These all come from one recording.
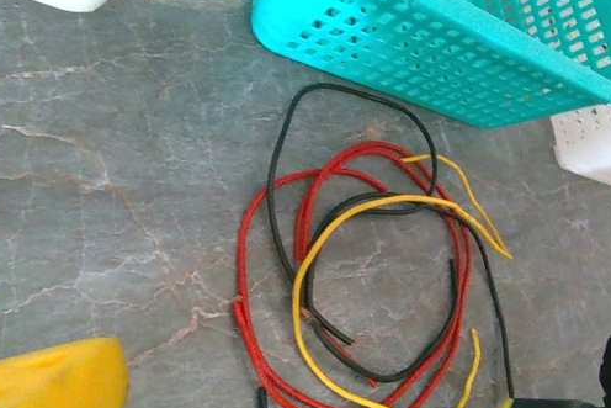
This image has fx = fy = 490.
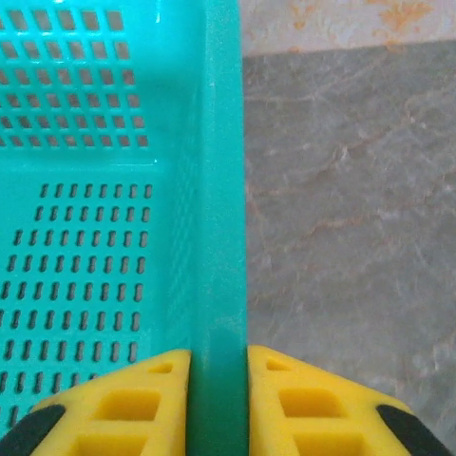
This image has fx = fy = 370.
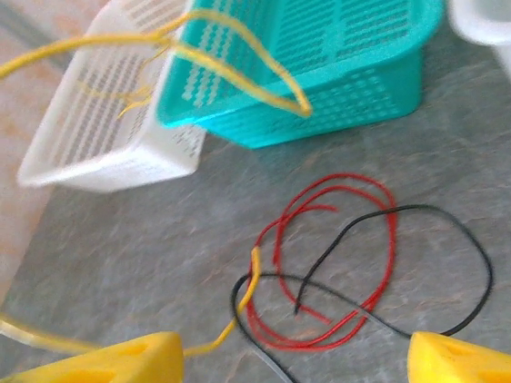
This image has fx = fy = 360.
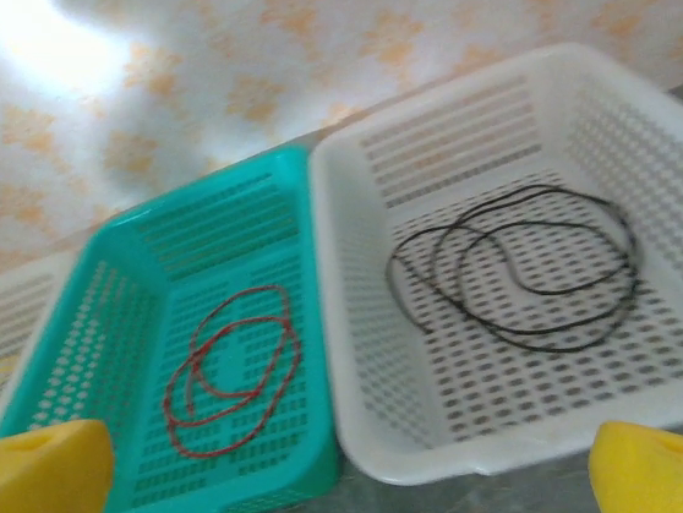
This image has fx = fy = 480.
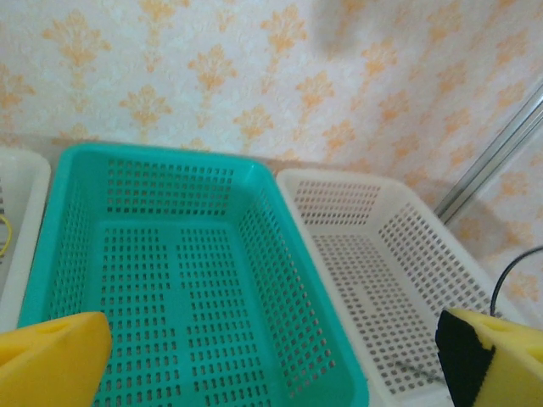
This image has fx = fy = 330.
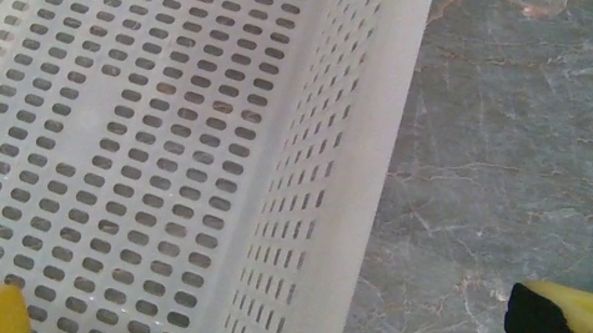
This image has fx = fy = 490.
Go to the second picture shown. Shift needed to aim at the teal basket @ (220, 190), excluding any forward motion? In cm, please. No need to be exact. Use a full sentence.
The planar move that aligns the end effector with the teal basket @ (220, 190) is 0 centimetres left and 4 centimetres up.
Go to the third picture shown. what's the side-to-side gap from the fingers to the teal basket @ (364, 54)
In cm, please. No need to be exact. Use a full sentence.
Lining my fingers up with the teal basket @ (364, 54) takes a sideways move of 5 centimetres right.
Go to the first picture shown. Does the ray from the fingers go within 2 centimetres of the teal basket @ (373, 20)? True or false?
false
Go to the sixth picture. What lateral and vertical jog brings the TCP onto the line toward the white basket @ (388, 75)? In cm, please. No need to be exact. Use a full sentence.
Lining the jaws up with the white basket @ (388, 75) requires a translation of 4 centimetres right and 2 centimetres up.
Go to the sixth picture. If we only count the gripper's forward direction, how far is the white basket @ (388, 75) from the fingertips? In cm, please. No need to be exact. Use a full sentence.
Along the gripper's pointing direction, the white basket @ (388, 75) lies ahead of the fingertips by 8 centimetres.
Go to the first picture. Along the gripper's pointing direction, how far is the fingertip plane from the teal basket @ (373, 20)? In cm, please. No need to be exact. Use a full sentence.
The forward distance from the fingertips along the tool axis to the teal basket @ (373, 20) is 17 centimetres.
